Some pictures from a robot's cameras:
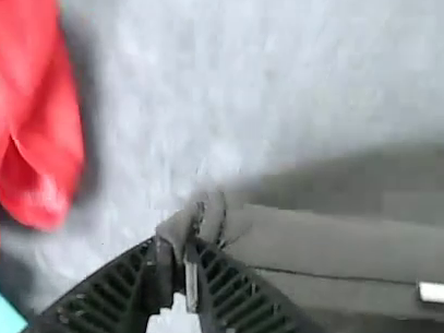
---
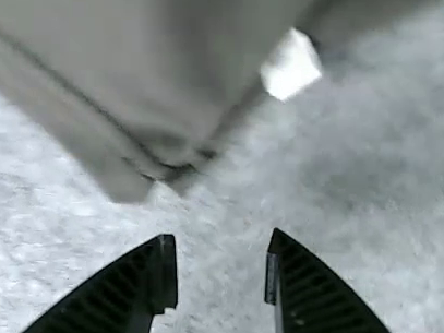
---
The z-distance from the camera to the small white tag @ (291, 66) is 166 mm.
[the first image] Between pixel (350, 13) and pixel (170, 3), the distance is 94 mm.
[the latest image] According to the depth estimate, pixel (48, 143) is 182 mm from the camera.
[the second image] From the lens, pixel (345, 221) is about 201 mm away.
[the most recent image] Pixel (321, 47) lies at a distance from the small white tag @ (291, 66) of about 12 mm.
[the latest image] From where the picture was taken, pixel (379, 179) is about 192 mm away.
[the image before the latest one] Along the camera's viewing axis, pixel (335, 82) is 262 mm out.
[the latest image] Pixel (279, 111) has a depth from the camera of 178 mm.
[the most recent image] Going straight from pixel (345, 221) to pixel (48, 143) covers 119 mm.
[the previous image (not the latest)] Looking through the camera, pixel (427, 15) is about 267 mm away.
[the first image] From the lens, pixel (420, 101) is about 266 mm away.
